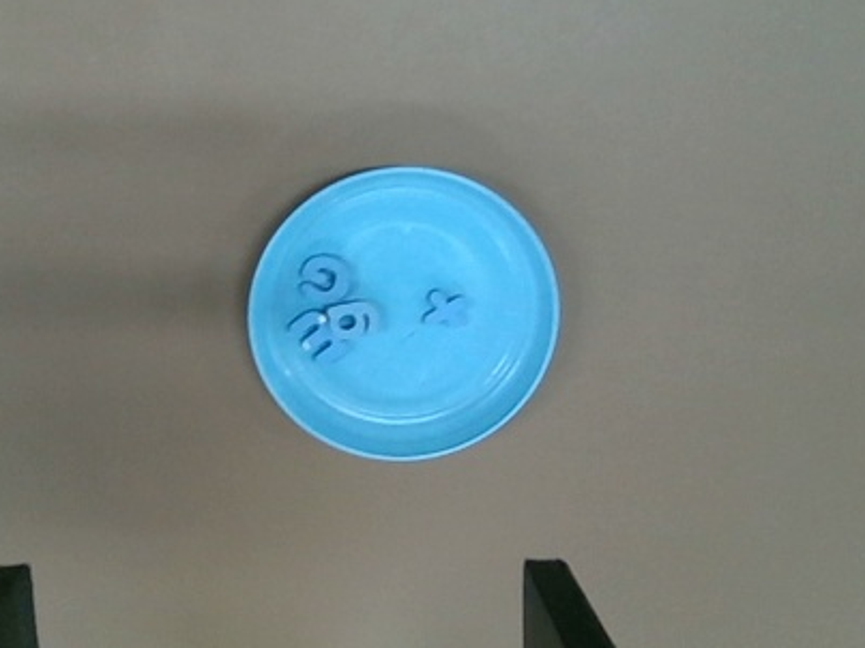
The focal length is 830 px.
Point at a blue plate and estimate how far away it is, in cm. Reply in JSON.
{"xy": [402, 303], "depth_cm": 54.9}
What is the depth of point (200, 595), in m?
0.615
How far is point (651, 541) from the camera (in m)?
0.598
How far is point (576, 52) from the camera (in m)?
0.508
